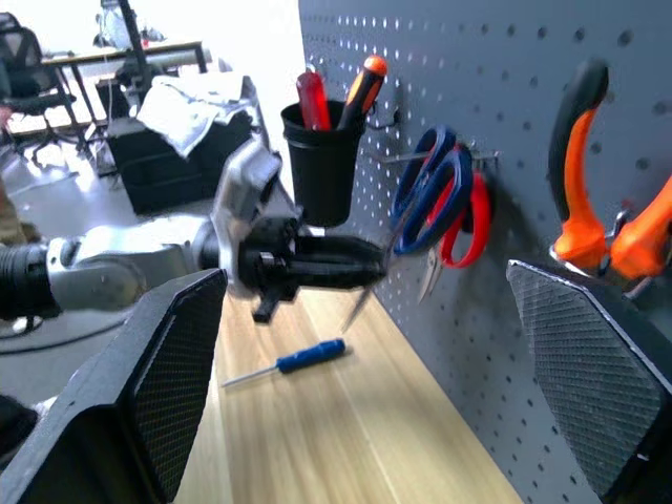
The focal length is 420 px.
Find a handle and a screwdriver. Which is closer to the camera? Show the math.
Handle: at (368, 83), depth ≈ 36.6 cm
Screwdriver: at (332, 349), depth ≈ 51.3 cm
Compare the depths: 36.6 < 51.3
Closer: handle
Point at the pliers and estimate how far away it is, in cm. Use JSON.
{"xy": [635, 252], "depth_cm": 17.0}
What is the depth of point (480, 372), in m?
0.372
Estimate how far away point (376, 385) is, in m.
0.473
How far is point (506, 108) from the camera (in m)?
0.253
